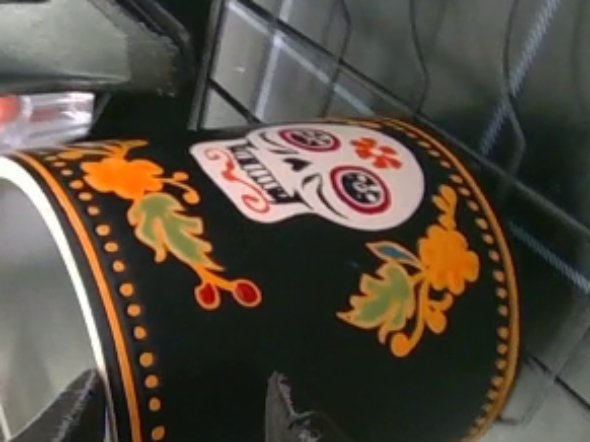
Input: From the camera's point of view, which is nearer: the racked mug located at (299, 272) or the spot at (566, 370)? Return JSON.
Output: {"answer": "racked mug located at (299, 272)"}
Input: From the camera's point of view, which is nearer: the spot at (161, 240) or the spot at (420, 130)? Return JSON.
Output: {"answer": "spot at (161, 240)"}
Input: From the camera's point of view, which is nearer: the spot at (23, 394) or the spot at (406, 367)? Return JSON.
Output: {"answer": "spot at (406, 367)"}
